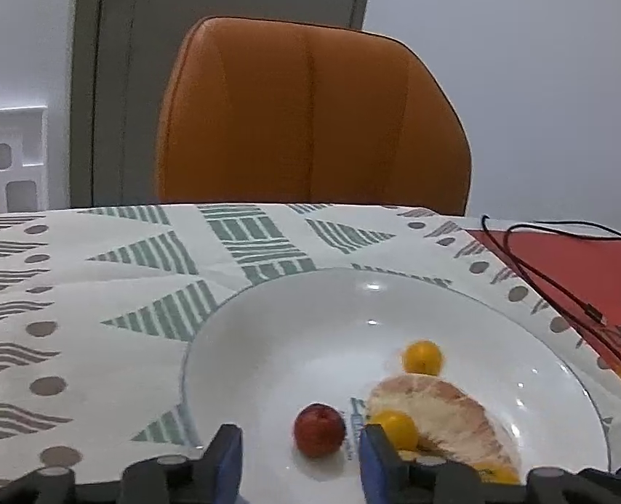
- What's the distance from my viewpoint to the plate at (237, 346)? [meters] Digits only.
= 0.263
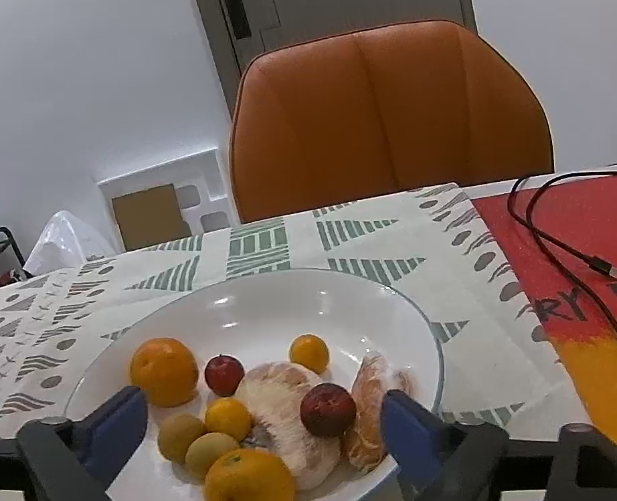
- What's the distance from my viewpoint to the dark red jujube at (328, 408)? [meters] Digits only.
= 0.217
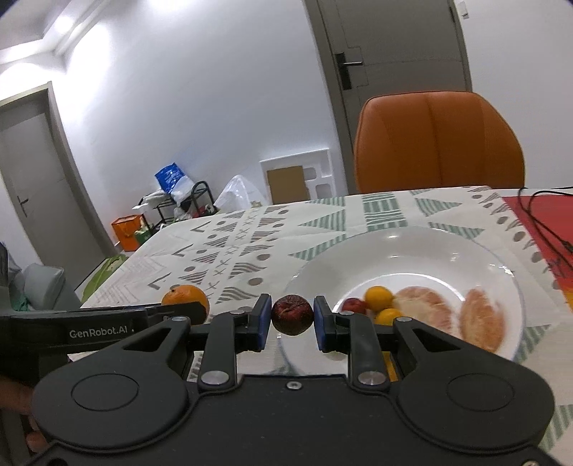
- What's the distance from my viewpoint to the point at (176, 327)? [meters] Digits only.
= 0.080
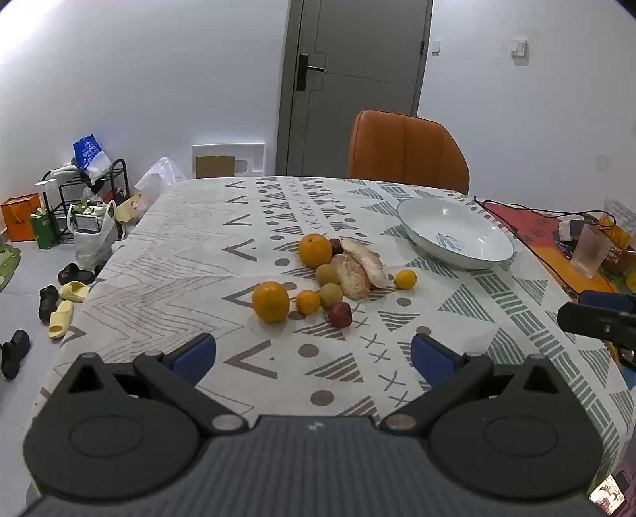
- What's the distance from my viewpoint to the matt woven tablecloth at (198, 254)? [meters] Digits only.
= 0.356
